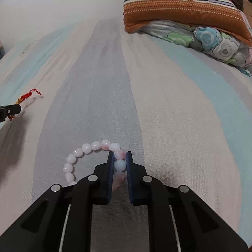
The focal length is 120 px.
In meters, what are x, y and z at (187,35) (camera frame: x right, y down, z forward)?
(0.296, -0.426, 0.386)

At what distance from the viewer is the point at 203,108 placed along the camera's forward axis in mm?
184

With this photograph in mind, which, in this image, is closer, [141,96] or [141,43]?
[141,96]

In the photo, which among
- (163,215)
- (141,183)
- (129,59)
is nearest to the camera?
(163,215)

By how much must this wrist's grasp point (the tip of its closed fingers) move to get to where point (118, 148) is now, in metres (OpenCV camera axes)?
(-0.005, -0.011, 0.009)

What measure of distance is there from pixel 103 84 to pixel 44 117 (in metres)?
0.125

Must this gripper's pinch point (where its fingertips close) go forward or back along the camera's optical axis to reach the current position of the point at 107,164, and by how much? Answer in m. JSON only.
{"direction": "back", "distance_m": 0.035}

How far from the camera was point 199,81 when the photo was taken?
0.775 ft

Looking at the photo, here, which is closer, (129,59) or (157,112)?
(157,112)

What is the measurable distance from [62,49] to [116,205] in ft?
1.813

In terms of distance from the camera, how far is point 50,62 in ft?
1.017

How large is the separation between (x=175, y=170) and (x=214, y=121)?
0.392 feet

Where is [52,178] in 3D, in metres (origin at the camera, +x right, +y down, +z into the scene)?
(-0.089, 0.064, 0.114)

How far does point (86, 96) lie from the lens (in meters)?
0.195

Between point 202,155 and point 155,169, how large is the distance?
72mm

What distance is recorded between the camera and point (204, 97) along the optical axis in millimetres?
201

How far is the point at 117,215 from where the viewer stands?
9.8 centimetres

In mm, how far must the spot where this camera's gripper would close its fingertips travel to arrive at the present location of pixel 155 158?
40

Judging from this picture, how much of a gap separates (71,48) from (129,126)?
44.5cm

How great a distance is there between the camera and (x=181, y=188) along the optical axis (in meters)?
0.063

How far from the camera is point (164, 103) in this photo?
18.6 cm

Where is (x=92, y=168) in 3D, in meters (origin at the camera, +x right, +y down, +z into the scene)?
(-0.037, 0.048, 0.126)

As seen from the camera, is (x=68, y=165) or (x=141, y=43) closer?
(x=68, y=165)

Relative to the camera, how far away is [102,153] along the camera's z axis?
13.6 centimetres

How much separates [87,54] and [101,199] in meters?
0.392

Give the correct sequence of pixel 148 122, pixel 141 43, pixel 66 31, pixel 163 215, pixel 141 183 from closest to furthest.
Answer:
pixel 163 215 → pixel 141 183 → pixel 148 122 → pixel 141 43 → pixel 66 31

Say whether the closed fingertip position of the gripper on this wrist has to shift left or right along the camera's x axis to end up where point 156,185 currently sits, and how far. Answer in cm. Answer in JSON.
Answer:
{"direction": "right", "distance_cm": 2.4}
